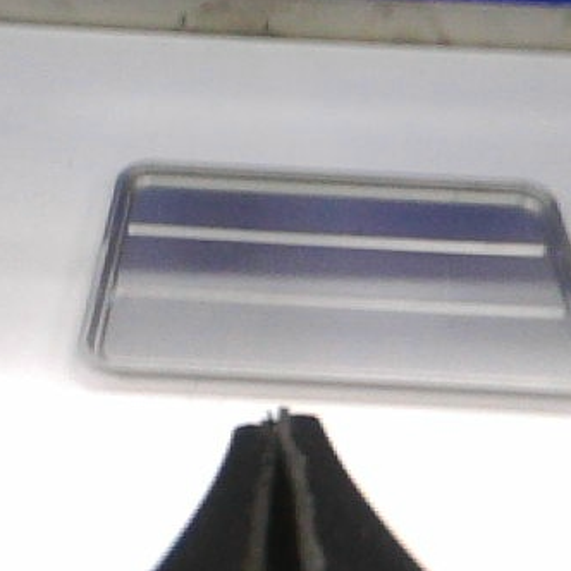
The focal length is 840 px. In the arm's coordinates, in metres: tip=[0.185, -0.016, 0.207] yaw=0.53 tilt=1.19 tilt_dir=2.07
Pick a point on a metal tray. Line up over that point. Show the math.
Metal tray: pixel (262, 276)
Spot straight below the gripper: below the image
Offset right in the image ≈ 0.007 m
Offset up in the image ≈ 0.233 m
Image right, in the arm's axes = (cos(yaw), sin(yaw)) = (cos(0.53), sin(0.53)) = (0.863, 0.506)
Image up, in the arm's axes = (-sin(yaw), cos(yaw)) = (-0.506, 0.863)
Move = offset right × image right + offset up × image up = 0.007 × (0.863, 0.506) + 0.233 × (-0.506, 0.863) = (-0.112, 0.205) m
Goal = tip + move = (0.185, -0.016) + (-0.112, 0.205) = (0.073, 0.189) m
Length of the move = √((-0.112)² + 0.205²) = 0.234 m
Already lined up (within 0.02 m)? 0.234 ≥ 0.02, so no
